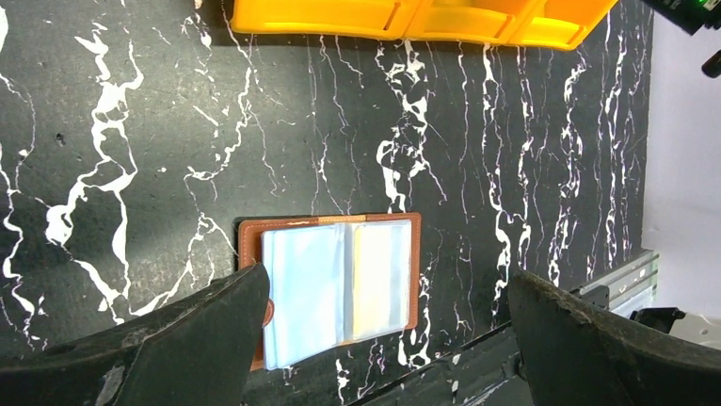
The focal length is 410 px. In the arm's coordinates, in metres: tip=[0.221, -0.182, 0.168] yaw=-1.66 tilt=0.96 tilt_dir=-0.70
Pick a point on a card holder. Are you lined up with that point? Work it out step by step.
Card holder: at (380, 241)
Spot straight below the gripper: (244, 227)
Gap right in the image ≈ 0.108 m
Gap up in the image ≈ -0.021 m
Image right, in the arm's axes = (cos(yaw), sin(yaw)) = (cos(-1.66), sin(-1.66)) = (-0.089, -0.996)
Image up, in the arm's axes = (-sin(yaw), cos(yaw)) = (0.996, -0.089)
Move = gap right × image right + gap up × image up = 0.108 × (-0.089, -0.996) + (-0.021) × (0.996, -0.089) = (-0.031, -0.106) m
New position = tip + move = (0.221, -0.182) + (-0.031, -0.106) = (0.190, -0.288) m
Distance to move = √((-0.031)² + (-0.106)²) = 0.110 m
Lined up (within 0.02 m)? 0.110 ≥ 0.02, so no
